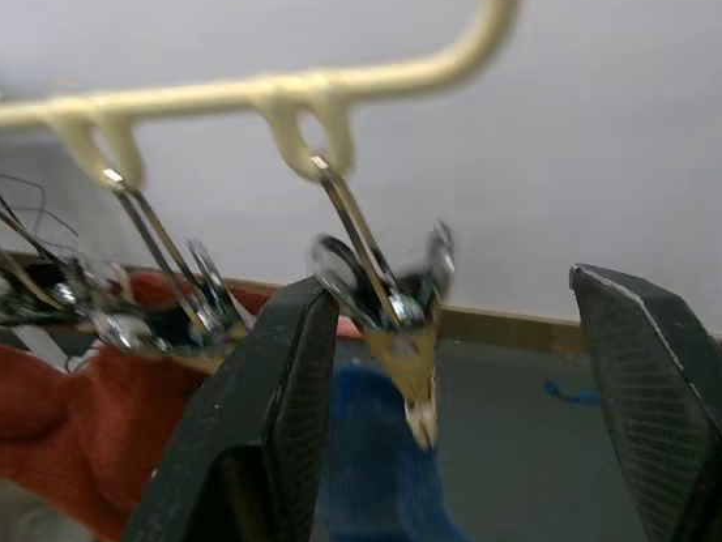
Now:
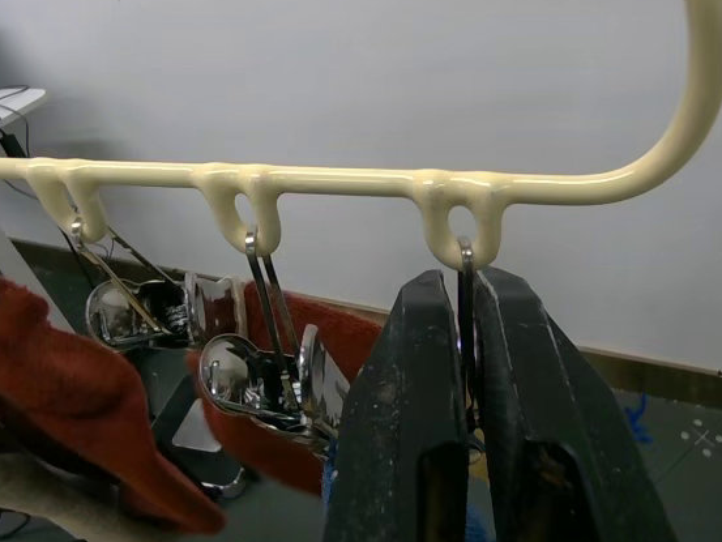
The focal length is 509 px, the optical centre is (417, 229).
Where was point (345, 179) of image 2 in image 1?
moved
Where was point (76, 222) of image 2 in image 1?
moved
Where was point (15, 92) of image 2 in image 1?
out of view
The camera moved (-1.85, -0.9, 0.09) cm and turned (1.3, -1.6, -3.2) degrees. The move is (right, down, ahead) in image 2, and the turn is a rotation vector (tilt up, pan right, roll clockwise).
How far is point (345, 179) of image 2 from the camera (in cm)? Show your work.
Match in image 1: it moved, so can't triangulate
Depth by eye ~ 9.9 cm
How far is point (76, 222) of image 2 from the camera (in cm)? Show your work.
Match in image 1: it moved, so can't triangulate
Depth by eye ~ 12.6 cm
